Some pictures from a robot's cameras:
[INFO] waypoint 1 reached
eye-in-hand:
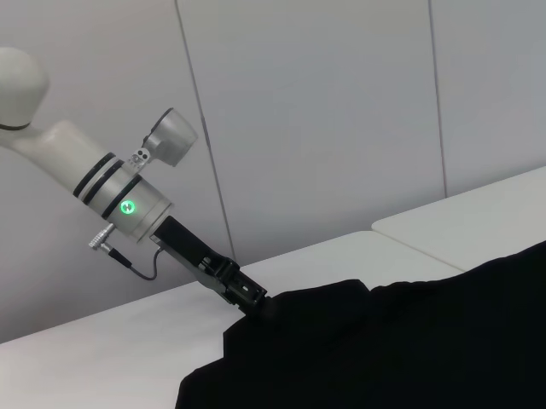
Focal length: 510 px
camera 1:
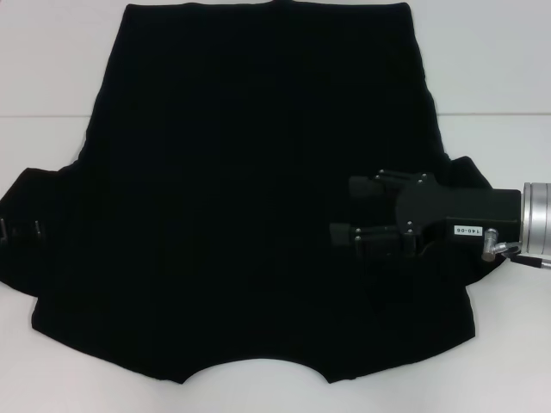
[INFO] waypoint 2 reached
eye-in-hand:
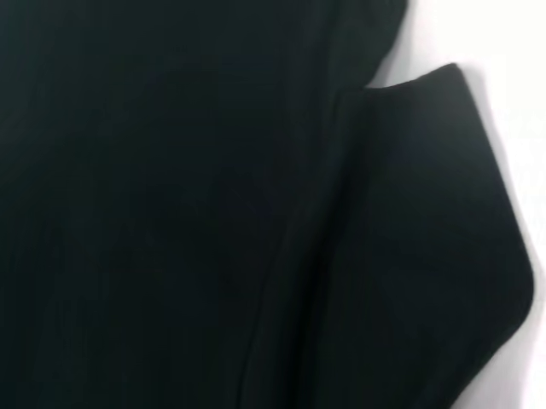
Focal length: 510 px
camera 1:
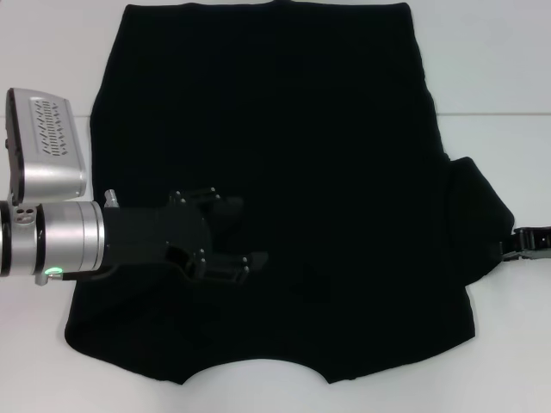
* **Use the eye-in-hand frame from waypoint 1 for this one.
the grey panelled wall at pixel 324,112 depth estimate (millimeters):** 828
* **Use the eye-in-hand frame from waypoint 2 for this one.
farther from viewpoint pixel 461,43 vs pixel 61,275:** pixel 61,275
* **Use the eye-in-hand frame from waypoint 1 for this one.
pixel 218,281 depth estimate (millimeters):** 541
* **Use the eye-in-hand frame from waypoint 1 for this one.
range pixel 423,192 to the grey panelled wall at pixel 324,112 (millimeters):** 246
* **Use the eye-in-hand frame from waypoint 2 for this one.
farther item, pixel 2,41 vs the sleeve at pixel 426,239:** pixel 2,41
